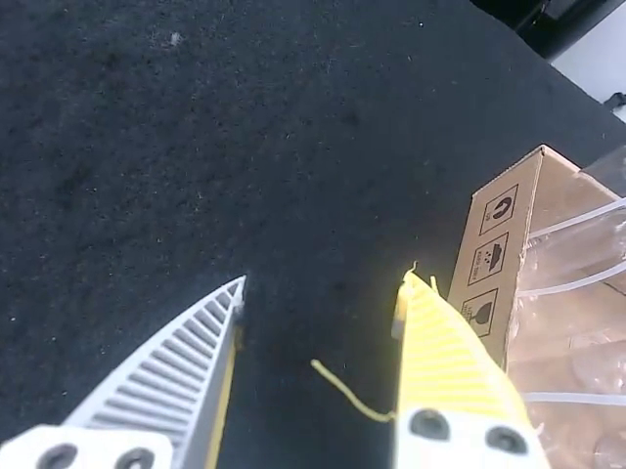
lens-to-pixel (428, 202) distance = 25.4 cm
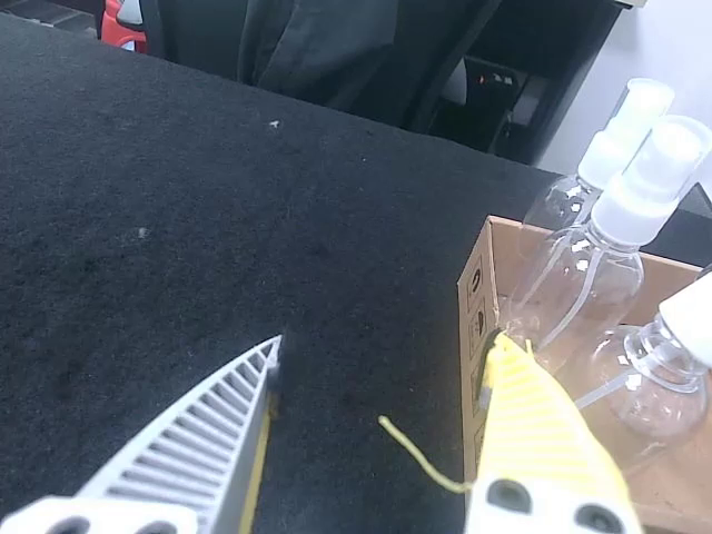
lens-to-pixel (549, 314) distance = 22.7 cm
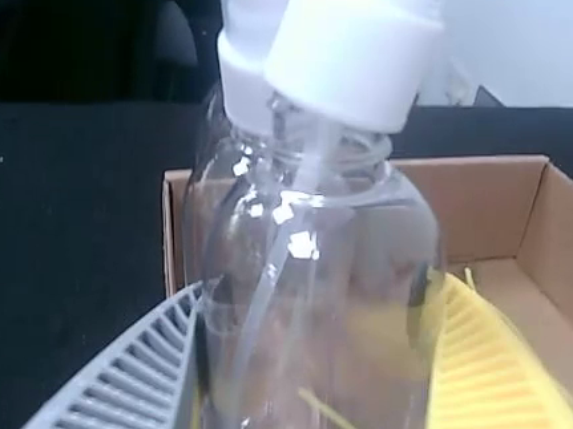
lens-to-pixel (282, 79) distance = 8.6 cm
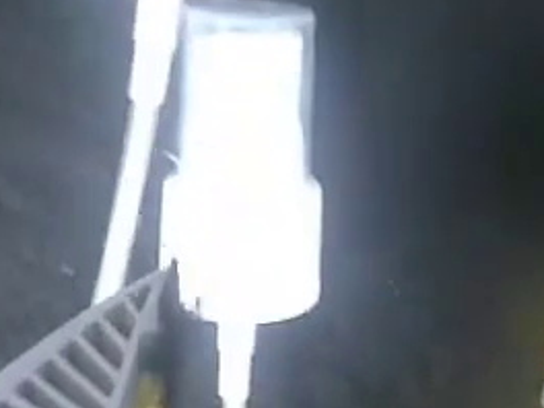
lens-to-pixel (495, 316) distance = 15.6 cm
